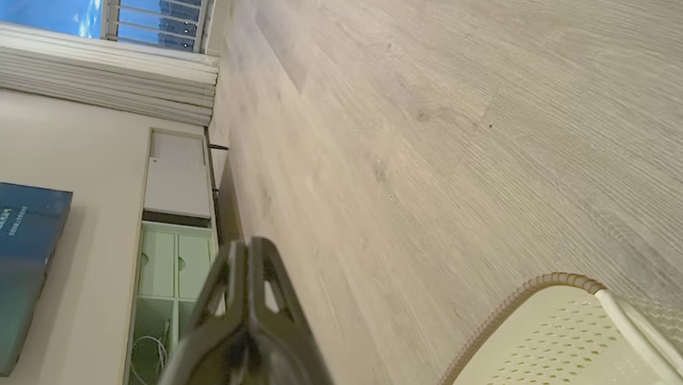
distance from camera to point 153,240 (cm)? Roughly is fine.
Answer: around 191 cm
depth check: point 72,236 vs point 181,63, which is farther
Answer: point 181,63
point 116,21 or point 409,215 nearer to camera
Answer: point 409,215
